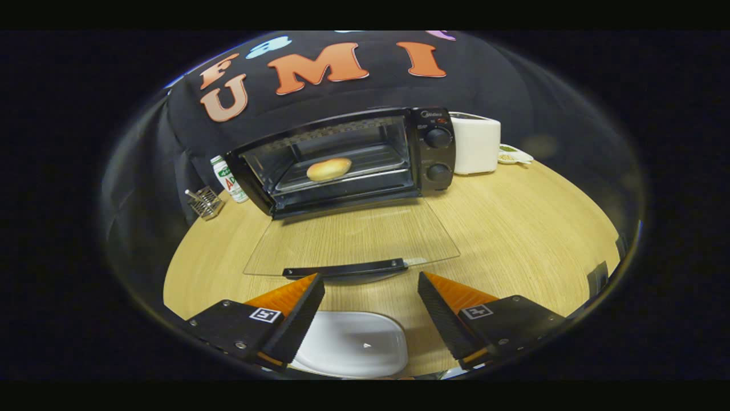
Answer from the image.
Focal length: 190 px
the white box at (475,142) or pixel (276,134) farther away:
the white box at (475,142)
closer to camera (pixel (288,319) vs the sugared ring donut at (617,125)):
no sugared ring donut in view
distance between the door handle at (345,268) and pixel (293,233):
16.8 centimeters
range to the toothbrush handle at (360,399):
not found
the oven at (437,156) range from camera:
24.9 centimeters
